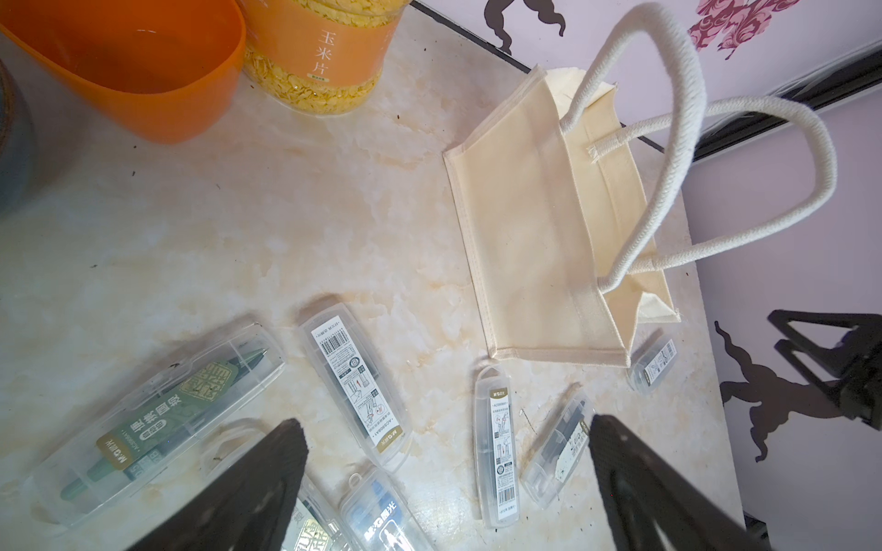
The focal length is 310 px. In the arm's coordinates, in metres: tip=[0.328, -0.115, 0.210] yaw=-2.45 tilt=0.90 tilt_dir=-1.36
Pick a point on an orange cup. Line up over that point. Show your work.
Orange cup: at (151, 58)
Spot straight below the gripper: (329, 393)
Offset right in the image ≈ -0.159 m
Offset up in the image ≈ 0.238 m
Image right, in the arm's axes = (cos(yaw), sin(yaw)) = (cos(-2.45), sin(-2.45)) = (-0.770, -0.638)
Image up, in the arm's axes = (-sin(yaw), cos(yaw)) = (0.638, -0.770)
Move = offset right × image right + offset up × image up = -0.159 × (-0.770, -0.638) + 0.238 × (0.638, -0.770) = (0.274, -0.082) m
New position = tip + move = (0.328, -0.115) + (0.274, -0.082) = (0.602, -0.197) m
Length of the move = √(0.274² + (-0.082)²) = 0.286 m
Lined up to begin with (within 0.02 m)? 0.286 ≥ 0.02, so no
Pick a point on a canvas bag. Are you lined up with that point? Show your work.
Canvas bag: at (558, 222)
Spot straight below the gripper: (329, 393)
Offset right in the image ≈ 0.145 m
Offset up in the image ≈ 0.124 m
Image right, in the arm's axes = (cos(yaw), sin(yaw)) = (cos(-2.45), sin(-2.45)) = (-0.770, -0.638)
Image up, in the arm's axes = (-sin(yaw), cos(yaw)) = (0.638, -0.770)
Move = offset right × image right + offset up × image up = 0.145 × (-0.770, -0.638) + 0.124 × (0.638, -0.770) = (-0.033, -0.188) m
New position = tip + move = (0.328, -0.115) + (-0.033, -0.188) = (0.295, -0.303) m
Length of the move = √((-0.033)² + (-0.188)²) = 0.191 m
Lined up (within 0.02 m)? 0.191 ≥ 0.02, so no
